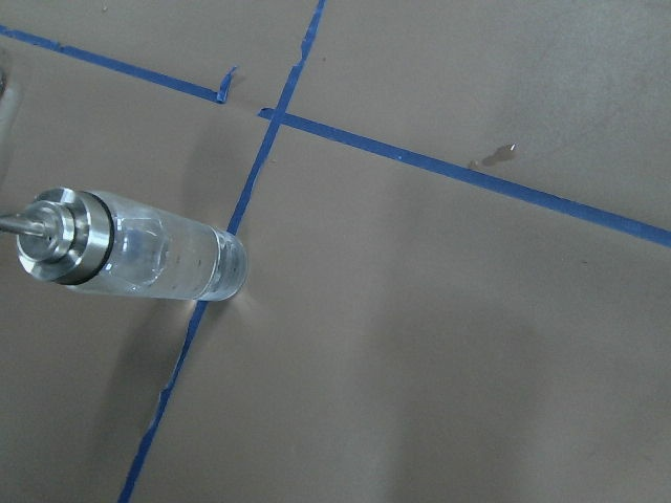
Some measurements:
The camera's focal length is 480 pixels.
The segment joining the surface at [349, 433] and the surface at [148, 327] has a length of 19.8 cm.
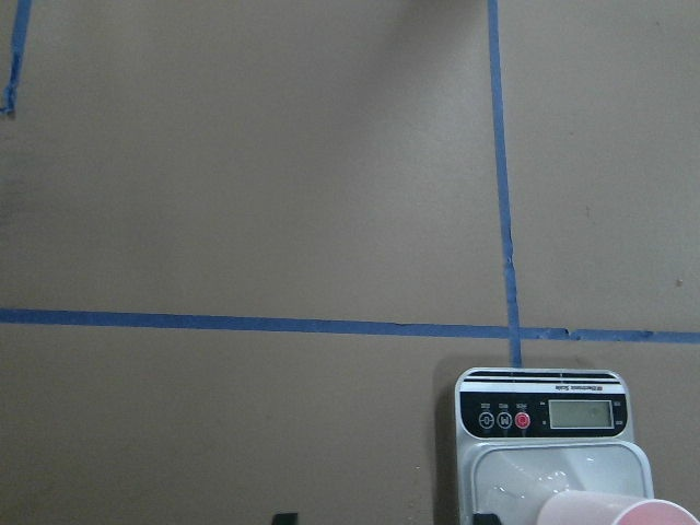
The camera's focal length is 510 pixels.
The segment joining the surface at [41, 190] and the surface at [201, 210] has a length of 11.4 cm.
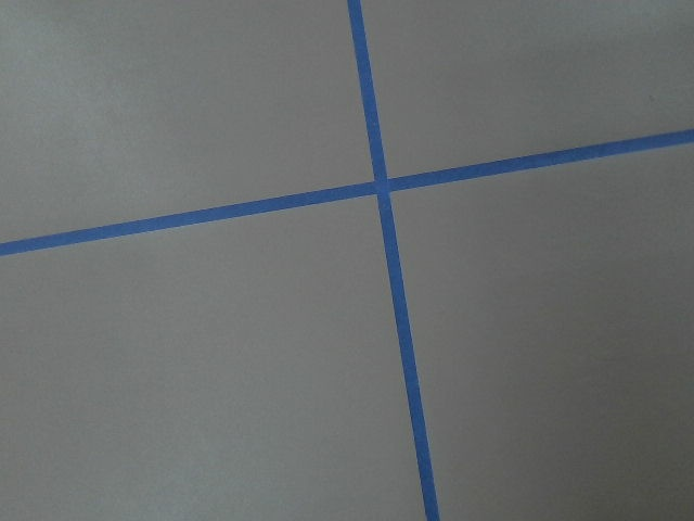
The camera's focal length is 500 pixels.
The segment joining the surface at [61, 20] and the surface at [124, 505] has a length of 38.9 cm.
